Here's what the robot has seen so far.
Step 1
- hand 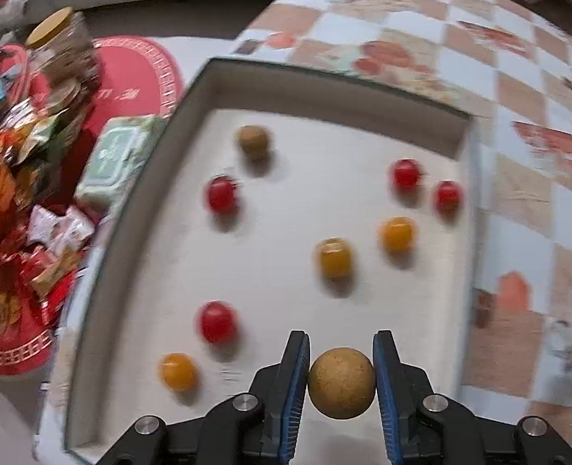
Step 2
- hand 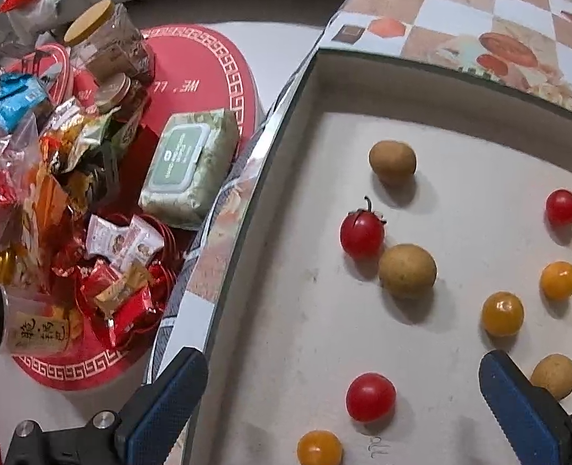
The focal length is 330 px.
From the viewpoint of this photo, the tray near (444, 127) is 18.0 centimeters away.
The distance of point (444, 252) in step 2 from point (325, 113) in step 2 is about 11.4 centimeters.
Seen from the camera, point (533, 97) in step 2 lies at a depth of 14.3 centimeters.
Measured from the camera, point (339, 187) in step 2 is 18.1 centimeters away.
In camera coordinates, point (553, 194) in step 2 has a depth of 13.9 centimeters.
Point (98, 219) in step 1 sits 40.1 centimeters from the camera.
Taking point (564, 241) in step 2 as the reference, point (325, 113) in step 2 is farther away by 5.9 centimeters.
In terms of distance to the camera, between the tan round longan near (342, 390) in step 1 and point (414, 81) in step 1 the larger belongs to point (414, 81) in step 1.
